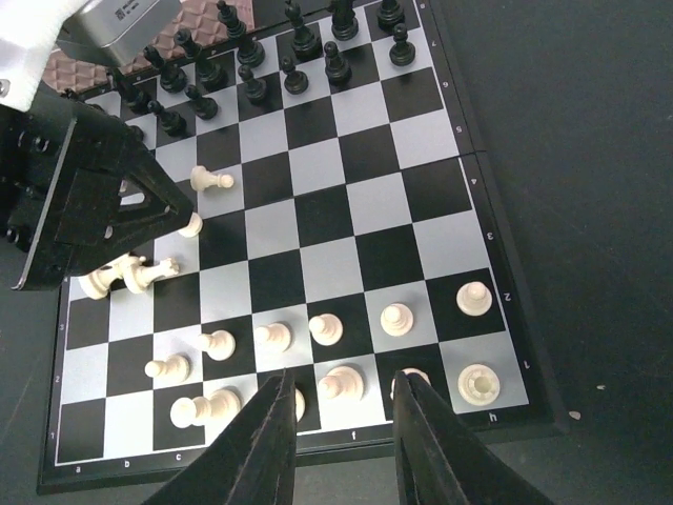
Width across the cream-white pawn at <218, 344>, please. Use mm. The width across the cream-white pawn at <218, 344> works out to 15 millimeters.
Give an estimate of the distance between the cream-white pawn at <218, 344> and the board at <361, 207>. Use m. The distance from the cream-white pawn at <218, 344> to the board at <361, 207> is 0.106 meters.
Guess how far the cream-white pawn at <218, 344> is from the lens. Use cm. From the viewpoint of this photo, the cream-white pawn at <218, 344> is 21.7 centimeters away.
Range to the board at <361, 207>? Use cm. The estimated depth of the board at <361, 207> from the camera is 22.8 centimeters.
